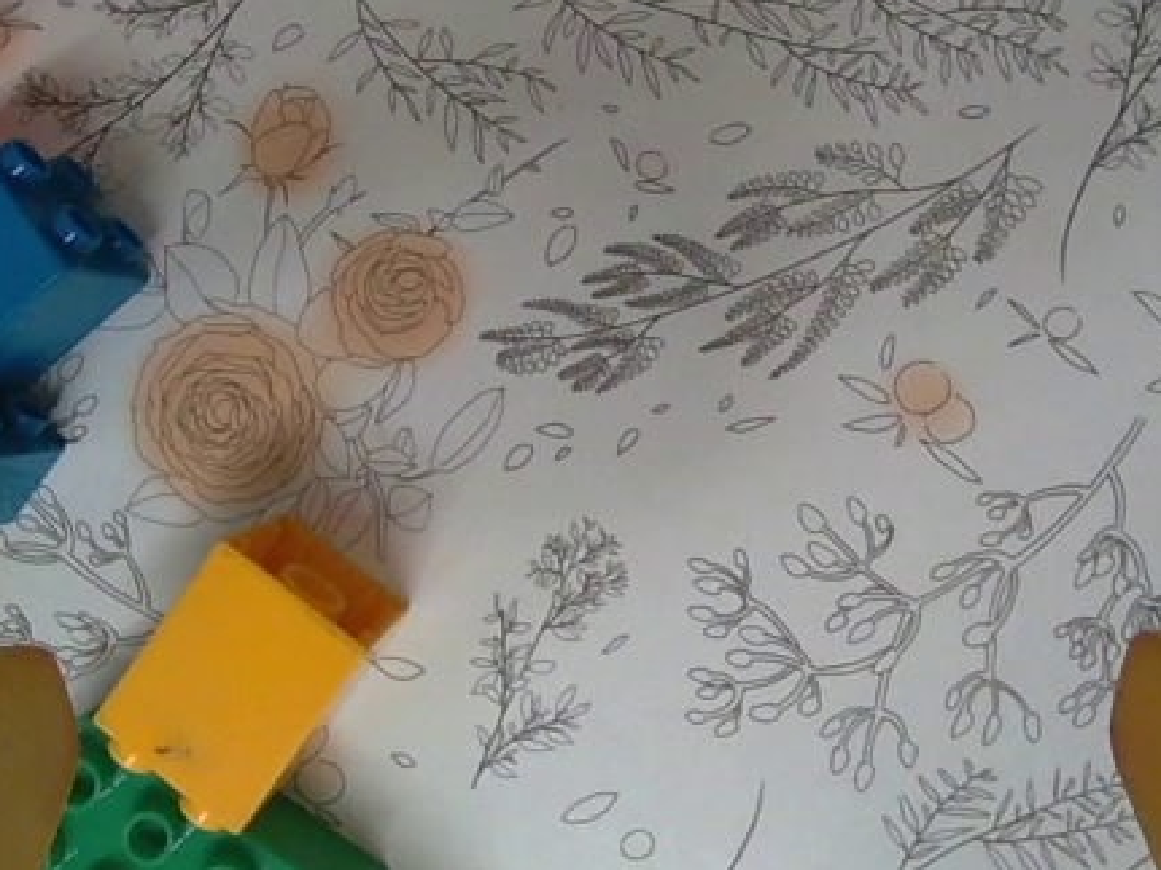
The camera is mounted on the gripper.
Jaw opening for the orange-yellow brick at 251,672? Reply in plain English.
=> To fit around the orange-yellow brick at 251,672, the fingers should spread 1.3 in.
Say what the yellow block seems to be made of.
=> Shiny plastic
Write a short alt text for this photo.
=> Toy building bricks on a floral-patterned surface
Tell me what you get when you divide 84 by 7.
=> 84 divided by 7 is 12.
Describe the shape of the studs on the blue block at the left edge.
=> The studs are short, round cylinders.
